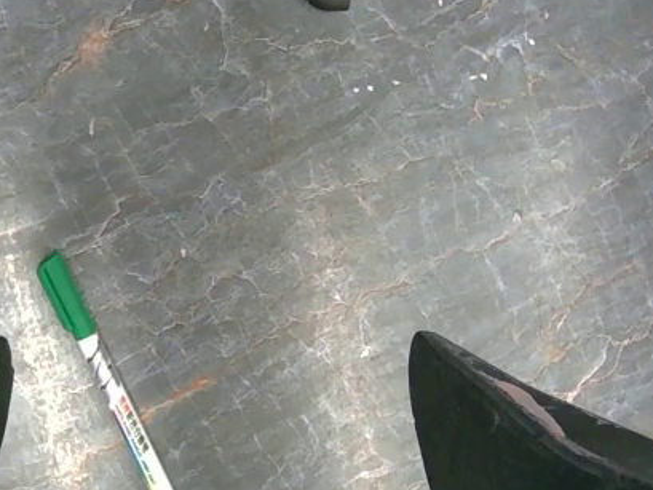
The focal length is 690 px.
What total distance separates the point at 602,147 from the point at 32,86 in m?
0.292

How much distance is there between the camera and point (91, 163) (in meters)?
0.308

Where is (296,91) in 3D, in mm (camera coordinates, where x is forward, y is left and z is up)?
(336, 16, 74)

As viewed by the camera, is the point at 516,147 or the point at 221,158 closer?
the point at 221,158

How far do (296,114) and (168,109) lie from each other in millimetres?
62

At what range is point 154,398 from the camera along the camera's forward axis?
0.326 m

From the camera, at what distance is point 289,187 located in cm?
33.9

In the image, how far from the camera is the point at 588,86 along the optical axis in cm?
38.5

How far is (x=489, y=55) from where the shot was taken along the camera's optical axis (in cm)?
36.6

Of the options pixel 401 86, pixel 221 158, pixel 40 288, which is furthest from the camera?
pixel 401 86

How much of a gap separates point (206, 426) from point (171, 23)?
0.638 ft

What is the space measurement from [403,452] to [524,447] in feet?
0.938

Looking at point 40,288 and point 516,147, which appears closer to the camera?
point 40,288

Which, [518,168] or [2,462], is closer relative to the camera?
[2,462]

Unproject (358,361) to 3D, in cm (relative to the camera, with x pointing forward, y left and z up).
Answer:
(35.8, -1.5, -6.0)

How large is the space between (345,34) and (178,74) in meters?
0.084

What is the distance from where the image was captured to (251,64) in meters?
0.328

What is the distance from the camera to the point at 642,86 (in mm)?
395

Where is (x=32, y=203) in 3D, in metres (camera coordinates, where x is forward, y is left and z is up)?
(0.301, 0.135, 0.019)

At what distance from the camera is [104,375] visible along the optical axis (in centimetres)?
31.5

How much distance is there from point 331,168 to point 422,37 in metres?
0.079

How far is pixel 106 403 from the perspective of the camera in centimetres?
31.9

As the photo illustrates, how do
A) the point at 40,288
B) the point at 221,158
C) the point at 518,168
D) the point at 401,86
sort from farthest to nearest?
1. the point at 518,168
2. the point at 401,86
3. the point at 221,158
4. the point at 40,288
